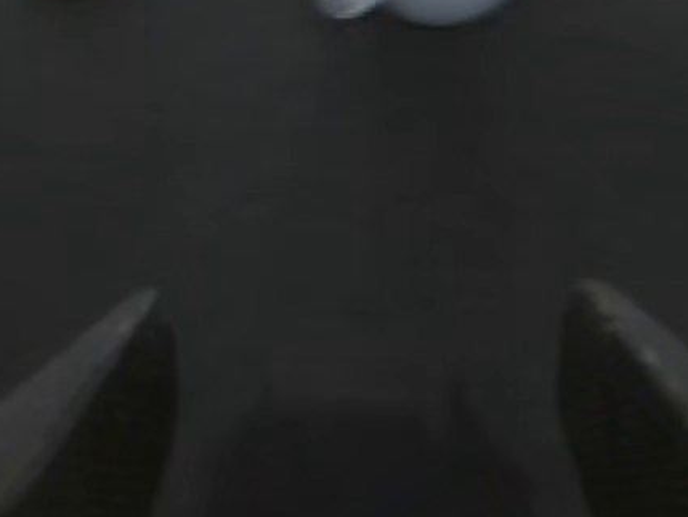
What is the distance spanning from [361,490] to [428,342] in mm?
52

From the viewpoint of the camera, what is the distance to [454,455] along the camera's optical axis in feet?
0.82

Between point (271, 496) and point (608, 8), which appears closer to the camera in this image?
point (271, 496)

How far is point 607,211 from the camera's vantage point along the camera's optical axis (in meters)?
0.29

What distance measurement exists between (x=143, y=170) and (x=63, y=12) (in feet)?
0.37

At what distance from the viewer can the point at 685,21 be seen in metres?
0.34

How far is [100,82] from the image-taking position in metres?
0.35

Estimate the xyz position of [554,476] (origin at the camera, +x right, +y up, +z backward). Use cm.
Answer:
(6.3, -6.5, -24.2)

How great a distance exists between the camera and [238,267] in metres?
0.29

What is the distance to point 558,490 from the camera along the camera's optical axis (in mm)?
240

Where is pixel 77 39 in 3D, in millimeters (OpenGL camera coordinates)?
(-123, 101, -363)

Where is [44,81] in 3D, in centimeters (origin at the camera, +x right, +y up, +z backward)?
(-13.2, 7.9, -35.0)

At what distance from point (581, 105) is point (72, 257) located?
208 mm

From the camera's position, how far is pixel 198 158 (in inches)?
12.57

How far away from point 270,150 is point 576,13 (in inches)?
6.01

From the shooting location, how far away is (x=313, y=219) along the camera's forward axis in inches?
11.77

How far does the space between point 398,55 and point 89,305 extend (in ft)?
0.54

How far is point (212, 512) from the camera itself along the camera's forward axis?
24.7cm

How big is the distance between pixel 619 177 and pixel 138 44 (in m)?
0.22
